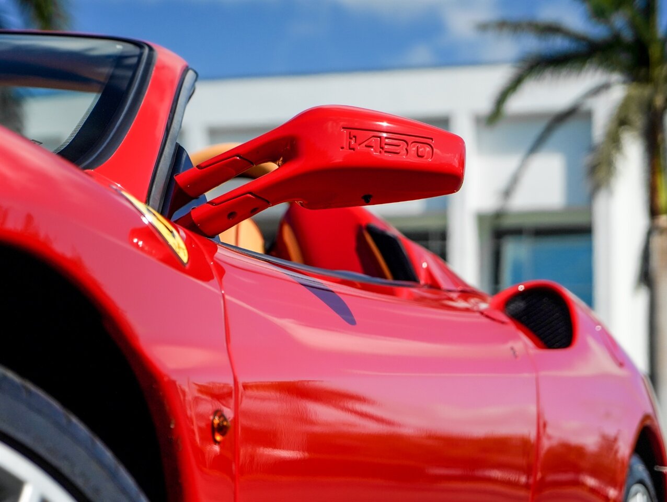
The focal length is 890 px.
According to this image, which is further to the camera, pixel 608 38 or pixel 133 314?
pixel 608 38

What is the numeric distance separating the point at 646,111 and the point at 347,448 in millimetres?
11027

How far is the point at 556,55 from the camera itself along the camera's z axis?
1198 centimetres

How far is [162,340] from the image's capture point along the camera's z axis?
1179mm

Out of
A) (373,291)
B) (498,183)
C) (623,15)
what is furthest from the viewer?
(498,183)

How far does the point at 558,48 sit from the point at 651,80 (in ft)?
4.24

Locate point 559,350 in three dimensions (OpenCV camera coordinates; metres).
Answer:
(0.56, 0.25, 2.19)

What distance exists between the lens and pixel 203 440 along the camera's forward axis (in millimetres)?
1209

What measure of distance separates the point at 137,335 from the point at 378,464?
534 mm

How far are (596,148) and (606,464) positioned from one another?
10.4 metres

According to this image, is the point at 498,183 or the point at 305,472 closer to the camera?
the point at 305,472

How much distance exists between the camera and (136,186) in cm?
146

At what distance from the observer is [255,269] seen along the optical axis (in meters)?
1.47

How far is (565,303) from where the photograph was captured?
2430 mm

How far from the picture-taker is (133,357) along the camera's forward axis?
3.82ft

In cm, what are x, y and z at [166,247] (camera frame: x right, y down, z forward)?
(-24, 0, 126)

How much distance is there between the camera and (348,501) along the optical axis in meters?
1.45

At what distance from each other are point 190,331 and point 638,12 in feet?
37.6

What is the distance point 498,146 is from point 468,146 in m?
0.82

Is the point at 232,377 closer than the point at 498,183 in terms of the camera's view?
Yes

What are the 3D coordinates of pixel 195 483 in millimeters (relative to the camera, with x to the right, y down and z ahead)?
(-186, 315, 1196)

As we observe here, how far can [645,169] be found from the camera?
467 inches

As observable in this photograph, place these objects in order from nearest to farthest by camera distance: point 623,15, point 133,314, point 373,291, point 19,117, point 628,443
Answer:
point 133,314 < point 373,291 < point 628,443 < point 19,117 < point 623,15
